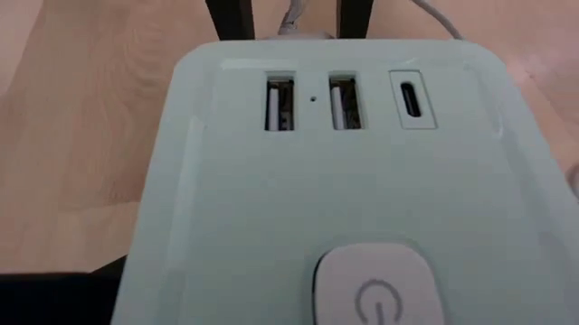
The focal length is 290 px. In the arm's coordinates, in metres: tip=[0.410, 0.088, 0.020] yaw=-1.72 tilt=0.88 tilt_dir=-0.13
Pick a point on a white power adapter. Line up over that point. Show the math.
White power adapter: at (358, 202)
Where the gripper would land: (316, 225)
Offset right in the image ≈ 0.001 m
Offset up in the image ≈ -0.020 m (measured parallel to the ground, though from here the point appears above the landing spot)
Image right, in the arm's axes = (cos(yaw), sin(yaw)) = (cos(-1.72), sin(-1.72)) = (-0.149, -0.989)
Image up, in the arm's axes = (-sin(yaw), cos(yaw)) = (0.989, -0.149)
Move = offset right * image right + offset up * image up = 0.001 * (-0.149, -0.989) + (-0.020) * (0.989, -0.149) = (-0.020, 0.002) m
New position = tip + move = (0.410, 0.088) + (-0.020, 0.002) = (0.390, 0.090) m
Length of the move = sqrt((-0.020)^2 + 0.002^2) = 0.02010 m
Lined up before moving (within 0.02 m)? 0.02010 >= 0.02, so no
